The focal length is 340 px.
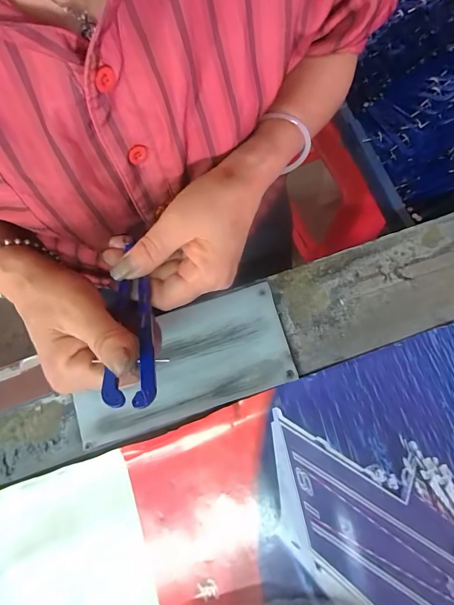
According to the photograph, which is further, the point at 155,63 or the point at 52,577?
the point at 52,577

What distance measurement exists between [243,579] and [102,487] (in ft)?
0.447

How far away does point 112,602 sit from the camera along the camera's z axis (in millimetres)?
295

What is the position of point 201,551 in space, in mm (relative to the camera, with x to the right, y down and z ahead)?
(-20, 201, 297)

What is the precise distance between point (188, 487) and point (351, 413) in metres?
0.154

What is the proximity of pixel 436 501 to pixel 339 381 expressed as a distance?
0.397 ft

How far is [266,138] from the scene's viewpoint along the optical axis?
9.77 inches

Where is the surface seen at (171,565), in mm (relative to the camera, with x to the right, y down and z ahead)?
(-44, 212, 298)

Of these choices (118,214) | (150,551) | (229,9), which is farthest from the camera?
(150,551)

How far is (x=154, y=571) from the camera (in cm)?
29.8

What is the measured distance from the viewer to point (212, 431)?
309 mm

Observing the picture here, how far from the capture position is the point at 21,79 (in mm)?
165

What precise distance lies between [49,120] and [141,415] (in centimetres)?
23.8

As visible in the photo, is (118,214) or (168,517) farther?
(168,517)

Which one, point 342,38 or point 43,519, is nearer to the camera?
point 342,38

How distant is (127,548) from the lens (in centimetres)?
30.1

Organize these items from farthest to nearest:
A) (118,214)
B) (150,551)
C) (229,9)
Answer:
(150,551) > (118,214) > (229,9)

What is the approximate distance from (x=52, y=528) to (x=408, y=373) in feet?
1.097

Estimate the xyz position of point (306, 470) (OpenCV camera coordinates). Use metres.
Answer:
(0.069, 0.142, 0.302)

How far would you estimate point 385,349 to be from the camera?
12.43 inches

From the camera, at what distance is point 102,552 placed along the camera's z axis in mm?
303

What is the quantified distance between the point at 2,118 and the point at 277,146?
173 mm

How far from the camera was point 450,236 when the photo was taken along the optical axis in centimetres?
33.2
